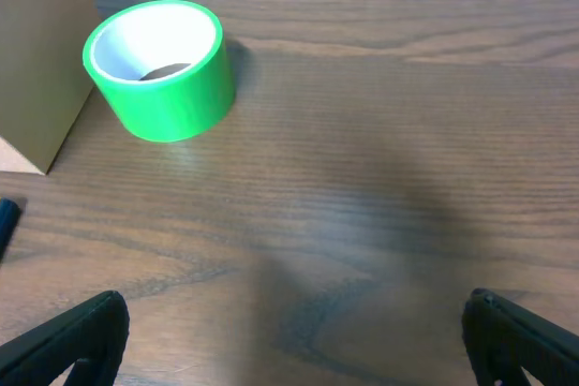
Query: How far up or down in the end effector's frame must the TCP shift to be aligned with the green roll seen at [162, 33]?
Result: The gripper should go 71 millimetres up.
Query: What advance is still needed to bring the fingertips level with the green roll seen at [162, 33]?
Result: 210 millimetres ahead.
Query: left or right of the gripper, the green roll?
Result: Hmm, left.
